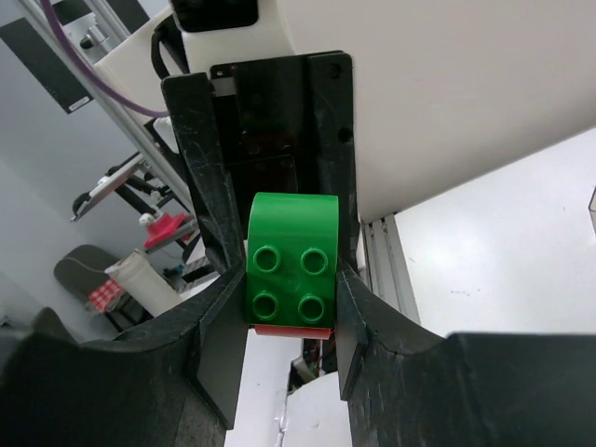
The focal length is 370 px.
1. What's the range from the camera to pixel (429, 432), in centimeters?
Roughly 4.2 cm.
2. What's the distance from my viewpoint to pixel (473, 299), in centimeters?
Somewhere near 49.4 cm.
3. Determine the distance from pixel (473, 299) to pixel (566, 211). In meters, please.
I get 0.196 m.
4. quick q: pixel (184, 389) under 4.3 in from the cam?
Yes
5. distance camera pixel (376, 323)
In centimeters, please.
Estimated at 8.2 cm.
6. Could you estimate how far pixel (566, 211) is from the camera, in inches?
The depth is 20.7 in.
